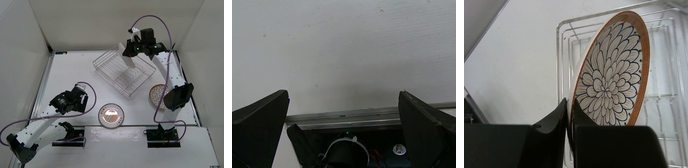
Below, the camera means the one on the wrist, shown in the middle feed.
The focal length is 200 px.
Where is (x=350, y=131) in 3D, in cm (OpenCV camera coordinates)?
(1.1, 7.4, 31.4)

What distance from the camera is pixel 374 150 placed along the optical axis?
1.034 feet

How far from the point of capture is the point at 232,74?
330mm

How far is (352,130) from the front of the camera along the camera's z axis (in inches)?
12.32

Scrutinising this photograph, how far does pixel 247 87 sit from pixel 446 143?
1.067 feet

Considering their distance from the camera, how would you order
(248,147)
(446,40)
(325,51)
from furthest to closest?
(325,51) → (446,40) → (248,147)

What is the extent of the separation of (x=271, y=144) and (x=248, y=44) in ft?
0.740

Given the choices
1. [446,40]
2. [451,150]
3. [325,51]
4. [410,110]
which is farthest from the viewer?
[325,51]

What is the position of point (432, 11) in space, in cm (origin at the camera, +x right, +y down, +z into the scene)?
(10.3, -8.4, 22.2)

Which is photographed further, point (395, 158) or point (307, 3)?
point (395, 158)

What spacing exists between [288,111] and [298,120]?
2.1 centimetres

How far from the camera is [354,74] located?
0.278 metres

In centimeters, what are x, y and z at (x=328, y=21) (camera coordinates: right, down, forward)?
(-1.9, -8.1, 25.6)

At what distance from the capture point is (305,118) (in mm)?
329

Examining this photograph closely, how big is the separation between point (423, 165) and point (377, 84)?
18.0 centimetres

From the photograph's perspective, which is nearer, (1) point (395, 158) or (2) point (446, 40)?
(2) point (446, 40)

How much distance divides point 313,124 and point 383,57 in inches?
6.21

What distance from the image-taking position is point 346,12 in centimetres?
24.6

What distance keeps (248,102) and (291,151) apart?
0.114 meters

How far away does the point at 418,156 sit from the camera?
108mm

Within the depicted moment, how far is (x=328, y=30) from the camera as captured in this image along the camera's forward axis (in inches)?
10.27

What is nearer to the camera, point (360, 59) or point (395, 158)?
point (360, 59)

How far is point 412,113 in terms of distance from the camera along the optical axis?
0.377 feet
